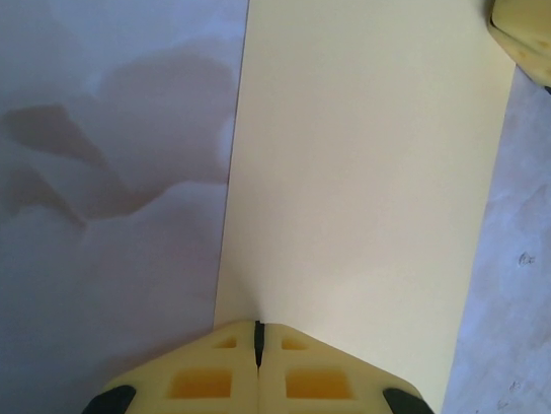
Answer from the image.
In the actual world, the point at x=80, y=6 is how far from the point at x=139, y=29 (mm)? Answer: 9
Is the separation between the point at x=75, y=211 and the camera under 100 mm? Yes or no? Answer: Yes.
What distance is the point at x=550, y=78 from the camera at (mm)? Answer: 119
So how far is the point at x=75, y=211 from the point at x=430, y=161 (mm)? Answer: 94
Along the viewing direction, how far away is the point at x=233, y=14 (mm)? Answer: 72
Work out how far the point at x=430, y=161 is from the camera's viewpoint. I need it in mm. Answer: 116
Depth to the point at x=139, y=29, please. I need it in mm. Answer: 64
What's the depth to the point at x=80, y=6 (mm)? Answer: 58
